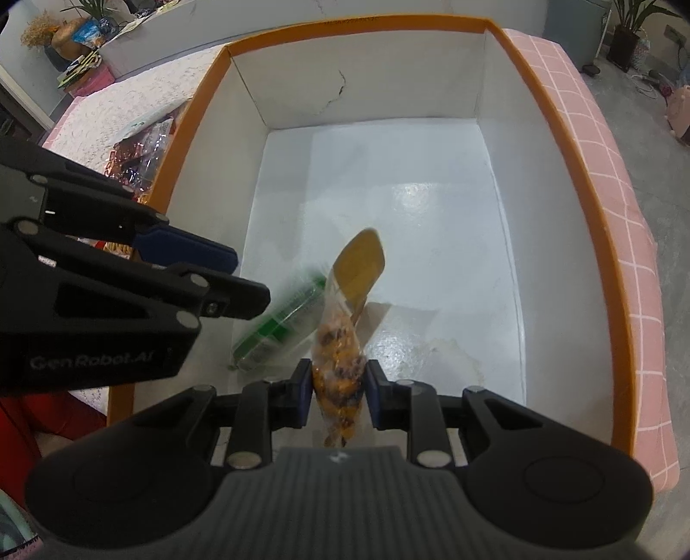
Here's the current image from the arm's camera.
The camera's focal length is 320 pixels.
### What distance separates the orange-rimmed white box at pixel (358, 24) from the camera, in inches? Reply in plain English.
It's 7.2 inches away.

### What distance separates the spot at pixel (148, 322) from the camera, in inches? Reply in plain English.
It's 2.8 inches away.

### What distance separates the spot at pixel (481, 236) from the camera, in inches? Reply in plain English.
It's 8.9 inches away.

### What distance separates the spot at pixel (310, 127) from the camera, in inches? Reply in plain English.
It's 11.4 inches away.

